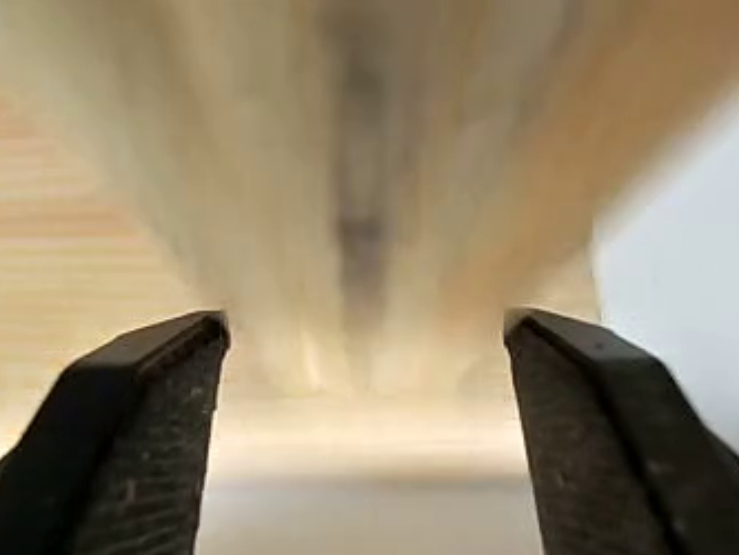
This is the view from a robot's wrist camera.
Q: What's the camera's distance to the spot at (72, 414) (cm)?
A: 6.7 cm.
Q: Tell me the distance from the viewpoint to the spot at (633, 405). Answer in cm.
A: 6.9 cm.
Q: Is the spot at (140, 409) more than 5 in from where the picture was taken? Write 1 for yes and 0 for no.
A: 0
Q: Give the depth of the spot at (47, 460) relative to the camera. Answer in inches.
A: 2.4 in.
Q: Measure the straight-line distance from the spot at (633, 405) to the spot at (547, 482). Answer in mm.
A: 20 mm.
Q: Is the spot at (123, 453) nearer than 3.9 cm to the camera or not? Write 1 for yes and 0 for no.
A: 0
